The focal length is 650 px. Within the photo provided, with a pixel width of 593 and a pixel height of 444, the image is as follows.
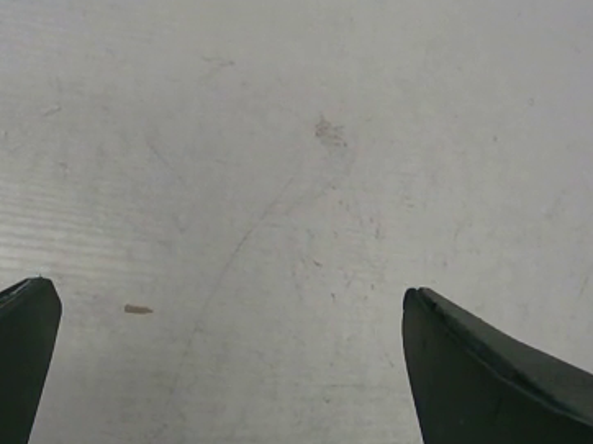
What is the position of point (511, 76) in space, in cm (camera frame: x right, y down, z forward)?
(12.5, -8.5, 38.6)

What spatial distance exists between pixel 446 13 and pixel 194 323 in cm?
22.5

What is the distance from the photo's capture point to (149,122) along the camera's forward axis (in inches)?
11.32

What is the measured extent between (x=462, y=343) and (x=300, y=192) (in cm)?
21.1

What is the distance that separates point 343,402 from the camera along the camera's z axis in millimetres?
313

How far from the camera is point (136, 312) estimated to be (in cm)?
27.5

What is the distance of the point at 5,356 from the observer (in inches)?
4.58

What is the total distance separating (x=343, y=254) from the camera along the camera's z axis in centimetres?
32.3

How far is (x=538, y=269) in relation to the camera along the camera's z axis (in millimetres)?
377

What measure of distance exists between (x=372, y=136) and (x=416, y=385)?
0.214m

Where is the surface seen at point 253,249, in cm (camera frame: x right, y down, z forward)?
(-2.1, 1.3, 30.2)

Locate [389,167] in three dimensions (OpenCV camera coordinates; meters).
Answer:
(0.048, -0.028, 0.341)

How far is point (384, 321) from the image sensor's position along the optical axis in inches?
12.93

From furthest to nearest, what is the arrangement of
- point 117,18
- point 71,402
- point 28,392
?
point 117,18 → point 71,402 → point 28,392

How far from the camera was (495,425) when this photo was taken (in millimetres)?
95

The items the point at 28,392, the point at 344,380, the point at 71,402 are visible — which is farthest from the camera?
the point at 344,380

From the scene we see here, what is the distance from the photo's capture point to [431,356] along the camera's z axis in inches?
5.03

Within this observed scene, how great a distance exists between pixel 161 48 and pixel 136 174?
0.061m

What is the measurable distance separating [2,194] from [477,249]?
0.801 feet

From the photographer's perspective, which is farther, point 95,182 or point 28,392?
point 95,182

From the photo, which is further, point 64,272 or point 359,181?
point 359,181

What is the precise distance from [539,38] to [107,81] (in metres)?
0.264

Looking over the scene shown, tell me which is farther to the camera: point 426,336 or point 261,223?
point 261,223
